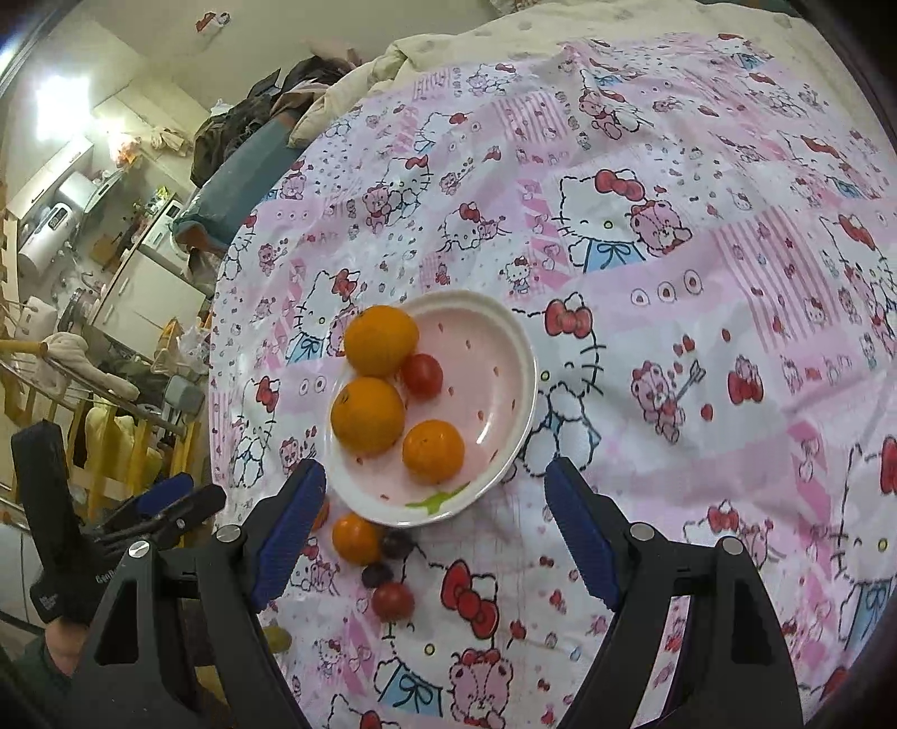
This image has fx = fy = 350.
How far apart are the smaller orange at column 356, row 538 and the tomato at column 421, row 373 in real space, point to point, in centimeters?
Around 13.7 cm
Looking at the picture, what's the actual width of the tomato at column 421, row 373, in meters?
Around 0.032 m
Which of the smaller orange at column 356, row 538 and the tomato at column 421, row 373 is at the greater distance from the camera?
The tomato
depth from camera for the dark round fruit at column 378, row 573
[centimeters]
Around 22.9 cm
